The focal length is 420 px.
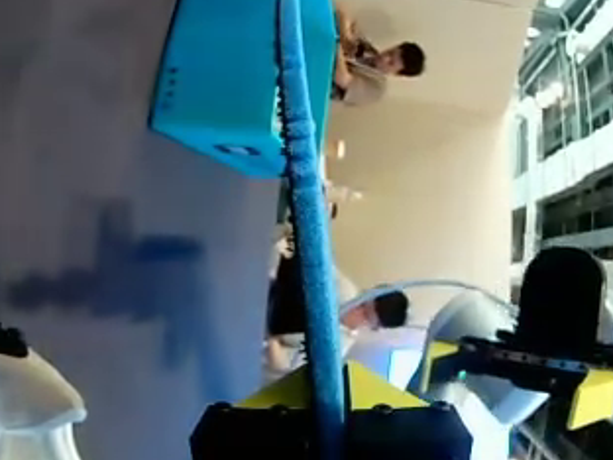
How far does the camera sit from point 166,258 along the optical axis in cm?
50.3

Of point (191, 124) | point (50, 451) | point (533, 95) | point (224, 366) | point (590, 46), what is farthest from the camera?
point (533, 95)

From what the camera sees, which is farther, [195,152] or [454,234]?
[454,234]

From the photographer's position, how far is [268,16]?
0.397m

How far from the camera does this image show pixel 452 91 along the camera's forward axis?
8.411ft

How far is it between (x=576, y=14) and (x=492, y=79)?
4959 millimetres

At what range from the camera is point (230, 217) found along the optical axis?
733 millimetres

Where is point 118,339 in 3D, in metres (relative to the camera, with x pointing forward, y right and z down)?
(0.405, -0.202, 0.119)

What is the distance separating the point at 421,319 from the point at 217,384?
1765 mm

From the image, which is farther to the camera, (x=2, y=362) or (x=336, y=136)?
(x=336, y=136)

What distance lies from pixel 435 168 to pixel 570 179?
4.327 m

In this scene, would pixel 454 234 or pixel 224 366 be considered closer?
pixel 224 366

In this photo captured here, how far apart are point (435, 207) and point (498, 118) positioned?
0.833 m

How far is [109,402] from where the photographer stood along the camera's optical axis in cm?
38.3

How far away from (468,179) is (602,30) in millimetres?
4788

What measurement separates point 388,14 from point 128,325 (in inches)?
94.20

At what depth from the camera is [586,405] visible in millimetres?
158

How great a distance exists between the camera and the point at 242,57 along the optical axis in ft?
1.313

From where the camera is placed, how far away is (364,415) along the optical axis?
84 millimetres

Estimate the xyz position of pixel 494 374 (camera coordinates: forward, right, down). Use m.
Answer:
(0.278, 0.139, 0.111)

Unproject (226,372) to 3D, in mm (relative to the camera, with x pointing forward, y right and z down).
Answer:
(791, -162, 286)

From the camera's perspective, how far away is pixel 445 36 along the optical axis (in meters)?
2.255

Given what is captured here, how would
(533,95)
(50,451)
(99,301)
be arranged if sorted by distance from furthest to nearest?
1. (533,95)
2. (99,301)
3. (50,451)
